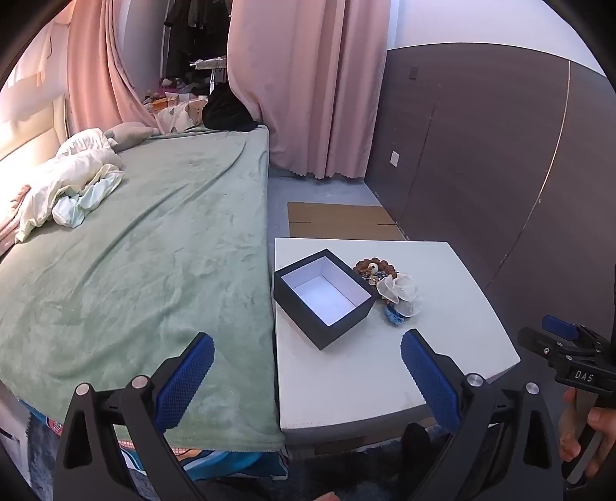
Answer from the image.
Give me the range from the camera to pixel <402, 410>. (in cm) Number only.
25.5
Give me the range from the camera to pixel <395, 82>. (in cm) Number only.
120.9
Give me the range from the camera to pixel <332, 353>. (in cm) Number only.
31.9
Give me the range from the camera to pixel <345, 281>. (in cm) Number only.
38.4
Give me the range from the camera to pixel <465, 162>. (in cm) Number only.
80.8
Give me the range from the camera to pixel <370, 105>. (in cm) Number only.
142.7
